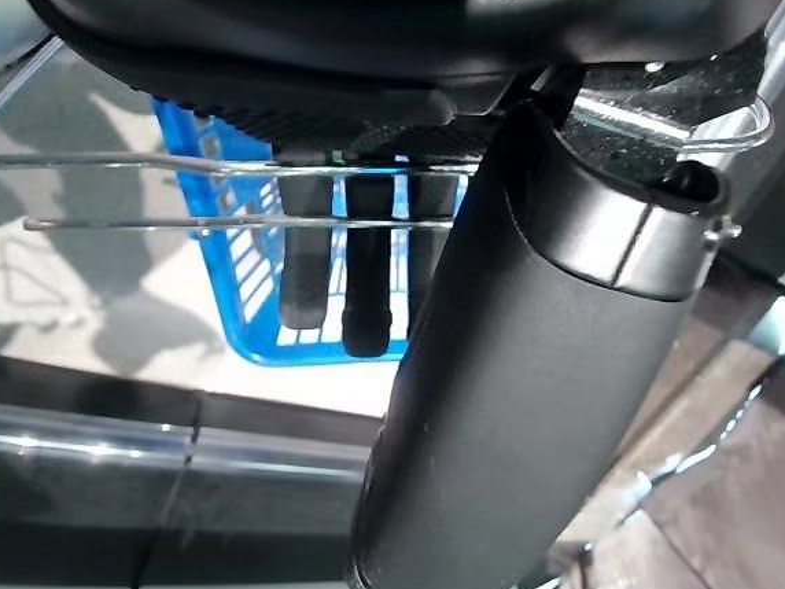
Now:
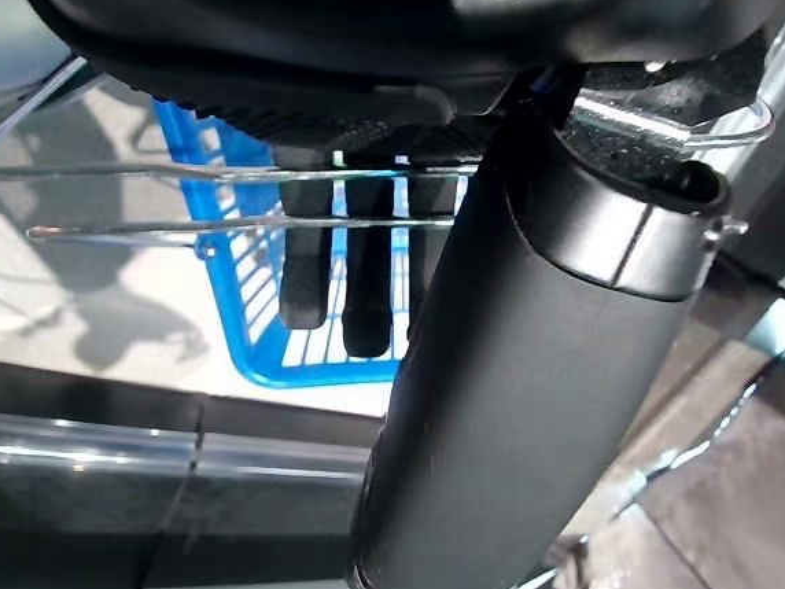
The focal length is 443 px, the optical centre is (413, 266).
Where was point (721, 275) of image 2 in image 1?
[721, 274]
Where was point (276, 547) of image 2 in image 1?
[273, 545]
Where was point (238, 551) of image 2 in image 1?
[235, 549]
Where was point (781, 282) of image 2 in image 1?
[781, 279]
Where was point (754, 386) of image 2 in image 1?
[759, 387]
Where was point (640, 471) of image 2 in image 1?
[644, 475]
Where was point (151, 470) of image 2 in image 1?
[146, 463]
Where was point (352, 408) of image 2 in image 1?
[352, 407]
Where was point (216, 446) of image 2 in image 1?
[212, 441]
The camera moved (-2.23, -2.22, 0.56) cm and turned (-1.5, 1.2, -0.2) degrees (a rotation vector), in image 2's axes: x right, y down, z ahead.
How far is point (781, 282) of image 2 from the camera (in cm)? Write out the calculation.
Same point in image 1: (781, 279)
Lens distortion: small
Without the rotation = (781, 279) rotated by (1.5, -1.2, 0.2) degrees = (765, 269)
Shift in x = 765 - 781 = -16 px
Pixels from centre = 765 - 413 = 352 px
Depth = (focal length * move right - pixels from centre * move ahead) / shift = (443 * (-2.23) - 352 * 0.56) / (-16) = (-987.89 - 197.12) / (-16) = -1185.01 / (-16) = 74.1 cm
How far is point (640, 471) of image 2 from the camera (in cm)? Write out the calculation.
Same point in image 1: (644, 475)
Lens distortion: small
Without the rotation = (644, 475) rotated by (1.5, -1.2, 0.2) degrees = (629, 460)
Shift in x = 629 - 640 = -11 px
Pixels from centre = 629 - 413 = 216 px
Depth = (focal length * move right - pixels from centre * move ahead) / shift = (443 * (-2.23) - 216 * 0.56) / (-11) = (-987.89 - 120.96) / (-11) = -1108.85 / (-11) = 100.8 cm
